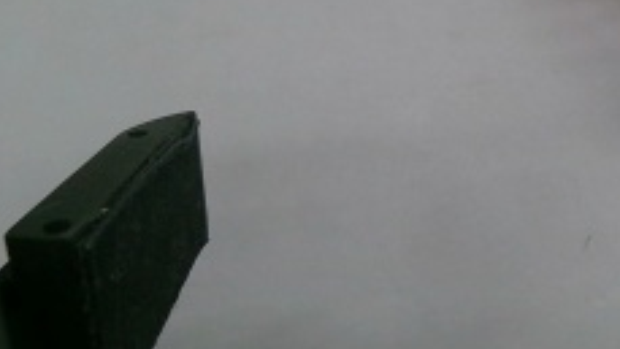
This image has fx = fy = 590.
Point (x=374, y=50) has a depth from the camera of 0.182 metres.
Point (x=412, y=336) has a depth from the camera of 0.128 metres.
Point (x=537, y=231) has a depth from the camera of 0.141 metres.
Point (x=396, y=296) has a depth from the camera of 0.134 metres.
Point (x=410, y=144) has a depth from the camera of 0.159 metres.
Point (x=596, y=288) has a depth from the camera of 0.132 metres.
